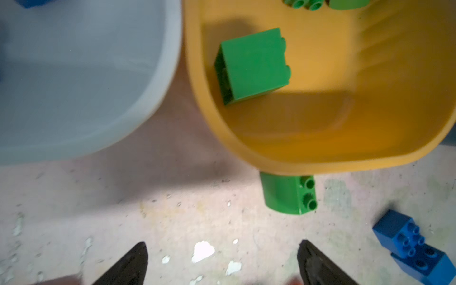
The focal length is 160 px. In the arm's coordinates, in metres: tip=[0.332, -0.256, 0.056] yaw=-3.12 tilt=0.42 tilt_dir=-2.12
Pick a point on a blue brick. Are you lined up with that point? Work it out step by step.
Blue brick: pixel (396, 230)
Going straight down, the gripper lands at: (209, 210)
Offset right in the picture ~ 0.193 m
Offset up in the picture ~ -0.032 m
Picture right, in the arm's axes = (cos(yaw), sin(yaw)) = (cos(-3.12), sin(-3.12)) = (-1.000, -0.022)
Picture up, in the arm's axes = (-sin(yaw), cos(yaw)) = (0.022, -1.000)
Move = offset right * picture right + offset up * picture up = 0.193 * (-1.000, -0.022) + (-0.032) * (0.022, -1.000) = (-0.194, 0.028) m
Goal = tip + move = (0.332, -0.256) + (-0.194, 0.028) = (0.138, -0.228) m
Length of the move = sqrt((-0.194)**2 + 0.028**2) = 0.196 m
Lined up (within 0.02 m)? 0.196 >= 0.02, so no
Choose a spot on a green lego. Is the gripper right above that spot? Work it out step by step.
Green lego: pixel (252, 69)
Going straight down, the gripper lands at: (209, 210)
Offset right in the picture ~ 0.021 m
Offset up in the picture ~ 0.097 m
Picture right, in the arm's axes = (cos(yaw), sin(yaw)) = (cos(-3.12), sin(-3.12)) = (-1.000, -0.022)
Picture up, in the arm's axes = (-sin(yaw), cos(yaw)) = (0.022, -1.000)
Move = offset right * picture right + offset up * picture up = 0.021 * (-1.000, -0.022) + 0.097 * (0.022, -1.000) = (-0.019, -0.097) m
Goal = tip + move = (0.332, -0.256) + (-0.019, -0.097) = (0.313, -0.353) m
Length of the move = sqrt((-0.019)**2 + (-0.097)**2) = 0.099 m
Lined up (within 0.02 m)? 0.099 >= 0.02, so no
